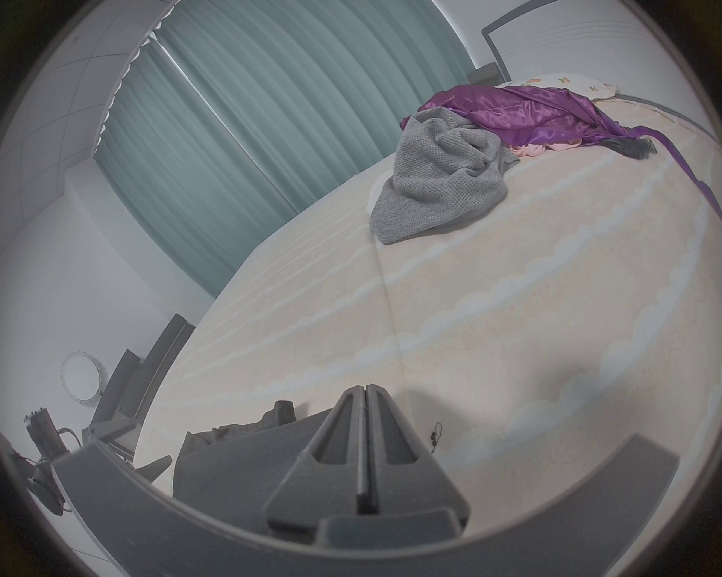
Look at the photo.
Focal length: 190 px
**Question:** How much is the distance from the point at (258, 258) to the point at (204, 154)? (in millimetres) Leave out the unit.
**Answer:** 1224

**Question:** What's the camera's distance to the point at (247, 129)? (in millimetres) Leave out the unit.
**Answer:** 1028

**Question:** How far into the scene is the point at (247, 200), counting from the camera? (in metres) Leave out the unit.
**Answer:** 1.38

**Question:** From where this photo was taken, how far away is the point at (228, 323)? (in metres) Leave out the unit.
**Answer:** 0.43

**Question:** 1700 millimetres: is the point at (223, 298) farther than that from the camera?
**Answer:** no

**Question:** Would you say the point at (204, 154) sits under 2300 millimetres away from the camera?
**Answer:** yes

